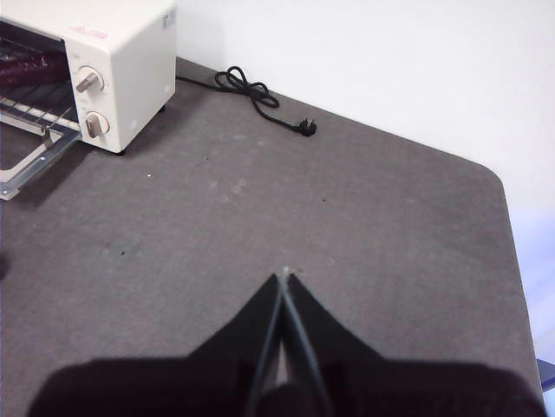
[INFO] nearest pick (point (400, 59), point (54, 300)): point (54, 300)
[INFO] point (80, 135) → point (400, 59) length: 60.6 cm
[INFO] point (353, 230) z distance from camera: 68.1 cm
